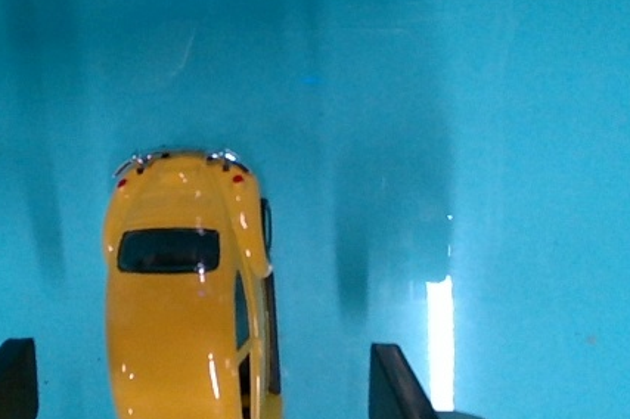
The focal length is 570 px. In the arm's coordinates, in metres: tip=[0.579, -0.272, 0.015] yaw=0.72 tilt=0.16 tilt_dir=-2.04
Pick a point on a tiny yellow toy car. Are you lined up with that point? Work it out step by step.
Tiny yellow toy car: at (194, 371)
Going straight down, the gripper lands at: (207, 356)
Gap right in the image ≈ 0.001 m
Gap up in the image ≈ 0.007 m (measured parallel to the ground, though from here the point appears below the landing spot)
Image right, in the arm's axes = (cos(yaw), sin(yaw)) = (cos(0.72), sin(0.72)) = (0.752, 0.659)
Image up, in the arm's axes = (-sin(yaw), cos(yaw)) = (-0.659, 0.752)
Move = gap right × image right + gap up × image up = 0.001 × (0.752, 0.659) + 0.007 × (-0.659, 0.752) = (-0.004, 0.006) m
Goal = tip + move = (0.579, -0.272) + (-0.004, 0.006) = (0.575, -0.266) m
Length of the move = √((-0.004)² + 0.006²) = 0.007 m
Lined up (within 0.02 m)? 0.007 < 0.02, so yes
